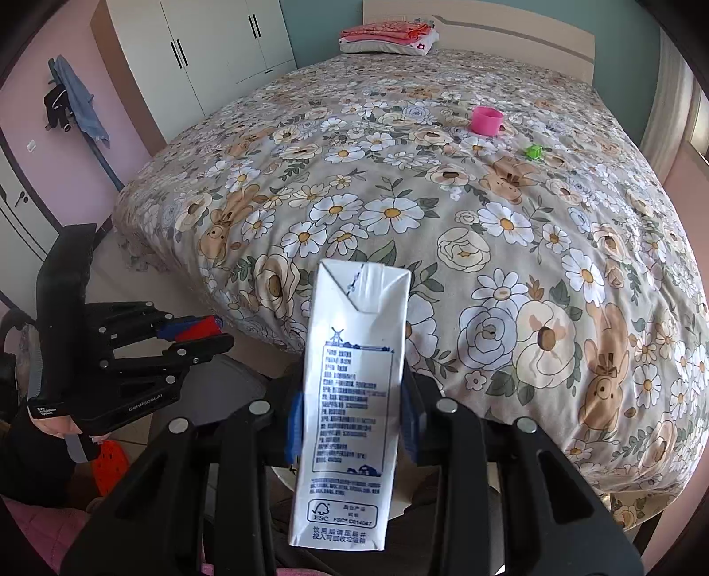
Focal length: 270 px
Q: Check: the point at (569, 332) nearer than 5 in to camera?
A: No
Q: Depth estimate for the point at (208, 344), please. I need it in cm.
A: 18.8
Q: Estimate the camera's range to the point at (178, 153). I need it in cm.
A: 72.7
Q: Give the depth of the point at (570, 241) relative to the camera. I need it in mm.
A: 279
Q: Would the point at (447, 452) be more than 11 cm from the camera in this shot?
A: No
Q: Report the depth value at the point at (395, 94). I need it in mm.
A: 680
